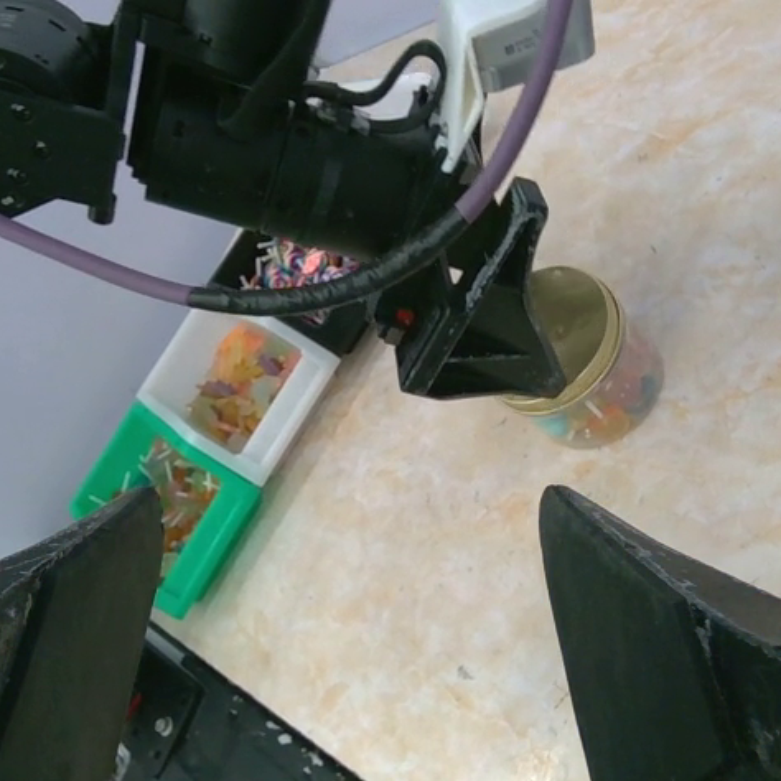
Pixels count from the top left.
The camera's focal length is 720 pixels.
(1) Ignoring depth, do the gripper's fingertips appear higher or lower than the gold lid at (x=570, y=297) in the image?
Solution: The gripper's fingertips are lower in the image.
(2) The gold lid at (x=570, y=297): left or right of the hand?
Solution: I'm going with right.
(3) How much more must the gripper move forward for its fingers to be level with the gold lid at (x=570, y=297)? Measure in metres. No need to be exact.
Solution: Around 0.21 m forward.
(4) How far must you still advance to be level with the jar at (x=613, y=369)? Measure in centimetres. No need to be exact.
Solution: About 17 cm along the axis.
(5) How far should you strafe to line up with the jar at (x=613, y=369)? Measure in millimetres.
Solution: Close to 129 mm right.
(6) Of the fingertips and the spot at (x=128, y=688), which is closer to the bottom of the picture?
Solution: The spot at (x=128, y=688) is nearer the bottom of the picture than the fingertips.
